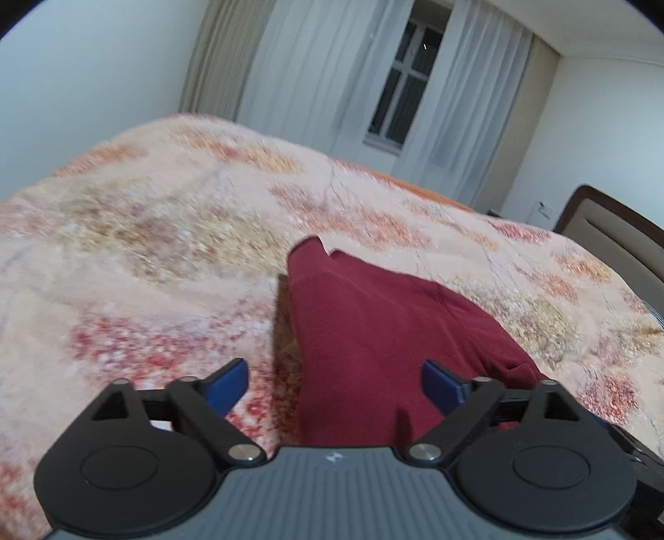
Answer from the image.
How distant is the bedspread at (145, 270) from the point at (223, 116)?
2.49 m.
Camera-to-point at (345, 87) range?
2.11 m.
Let me know how far beyond the point at (95, 379) the point at (524, 142) sits along the viewing direction.
2.14 m.
Checking: how far is the bedspread at (145, 270) from my camera right now?
0.23 m.
